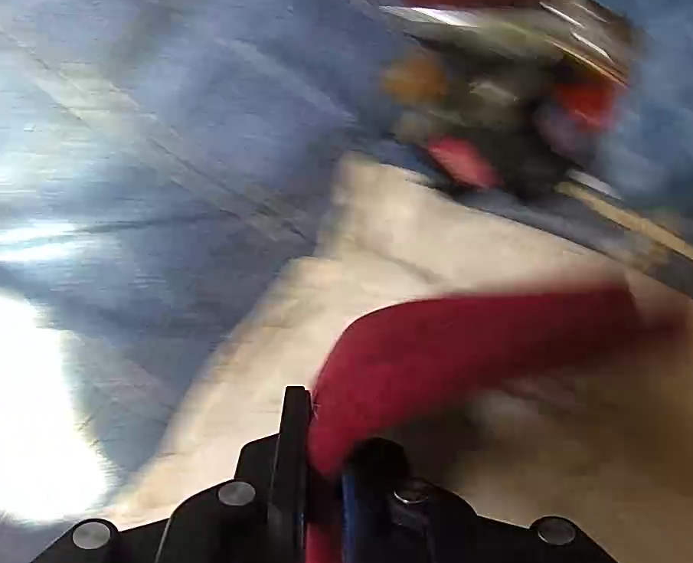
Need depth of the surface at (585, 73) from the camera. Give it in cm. 20
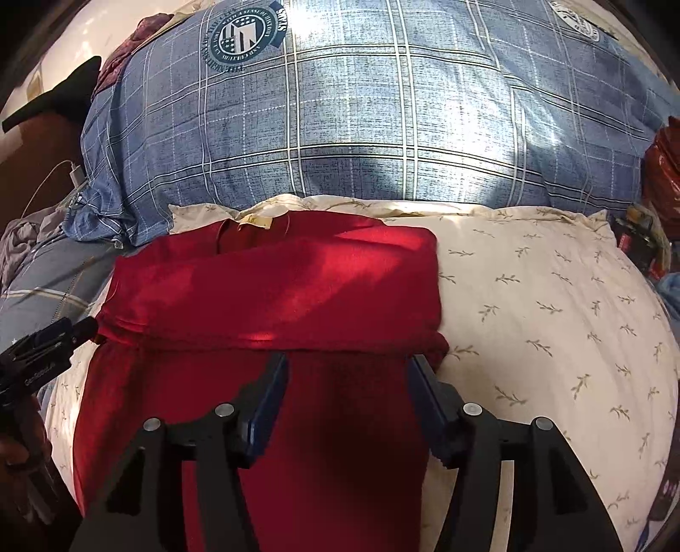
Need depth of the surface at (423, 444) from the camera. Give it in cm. 13
